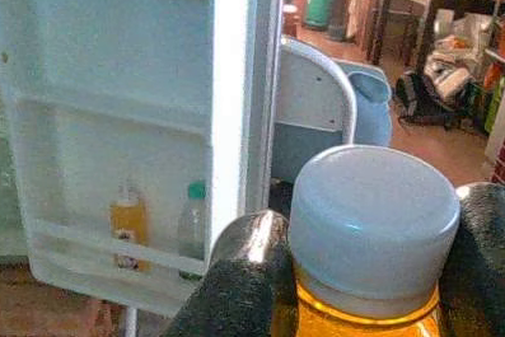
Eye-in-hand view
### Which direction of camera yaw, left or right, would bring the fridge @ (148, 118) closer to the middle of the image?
left

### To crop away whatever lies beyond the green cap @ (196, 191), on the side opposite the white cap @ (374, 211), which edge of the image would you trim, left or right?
left

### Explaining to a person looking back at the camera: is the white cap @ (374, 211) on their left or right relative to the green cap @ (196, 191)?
left

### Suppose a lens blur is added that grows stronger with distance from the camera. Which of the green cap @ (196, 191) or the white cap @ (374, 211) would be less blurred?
the white cap

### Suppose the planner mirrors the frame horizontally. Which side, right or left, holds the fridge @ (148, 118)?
right

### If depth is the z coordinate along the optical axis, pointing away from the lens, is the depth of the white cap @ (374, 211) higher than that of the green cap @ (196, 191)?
no

